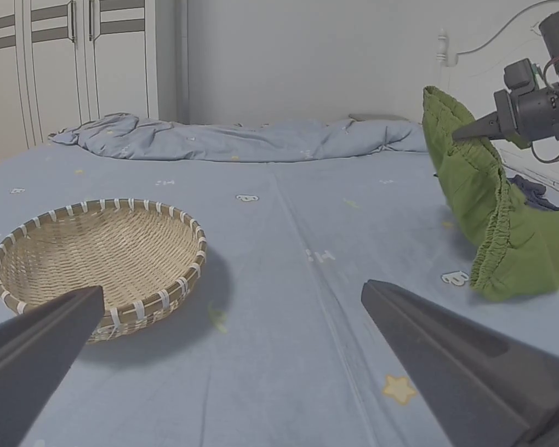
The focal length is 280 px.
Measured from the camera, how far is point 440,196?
2.367 ft

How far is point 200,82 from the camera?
1638 millimetres

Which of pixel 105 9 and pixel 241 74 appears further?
pixel 241 74

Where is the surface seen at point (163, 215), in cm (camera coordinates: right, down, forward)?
(-18.4, -0.9, 43.4)

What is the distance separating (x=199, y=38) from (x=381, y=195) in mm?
1536

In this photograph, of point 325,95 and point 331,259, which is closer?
point 331,259

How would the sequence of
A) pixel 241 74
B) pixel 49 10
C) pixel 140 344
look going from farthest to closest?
pixel 241 74 → pixel 49 10 → pixel 140 344

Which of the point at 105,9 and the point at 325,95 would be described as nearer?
the point at 105,9

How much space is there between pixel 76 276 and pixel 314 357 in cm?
33.4

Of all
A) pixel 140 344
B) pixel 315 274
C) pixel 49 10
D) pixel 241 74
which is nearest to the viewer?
pixel 140 344

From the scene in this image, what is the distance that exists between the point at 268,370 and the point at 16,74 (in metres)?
1.813

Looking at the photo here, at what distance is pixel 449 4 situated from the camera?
1.124 metres

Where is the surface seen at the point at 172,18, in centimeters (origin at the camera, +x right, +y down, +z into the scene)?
(-61.8, -120.5, 131.7)

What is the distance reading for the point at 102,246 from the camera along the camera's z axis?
416mm

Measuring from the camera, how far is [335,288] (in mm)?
419

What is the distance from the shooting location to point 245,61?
63.56 inches

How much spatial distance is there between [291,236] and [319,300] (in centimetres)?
16.0

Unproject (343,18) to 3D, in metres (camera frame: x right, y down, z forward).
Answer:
(0.477, -1.320, 1.566)

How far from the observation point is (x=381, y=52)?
172.1cm

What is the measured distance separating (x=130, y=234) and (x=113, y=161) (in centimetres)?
49.8

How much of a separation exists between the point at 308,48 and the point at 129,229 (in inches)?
67.62

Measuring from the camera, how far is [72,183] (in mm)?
626

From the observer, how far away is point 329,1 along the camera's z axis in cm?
149.3
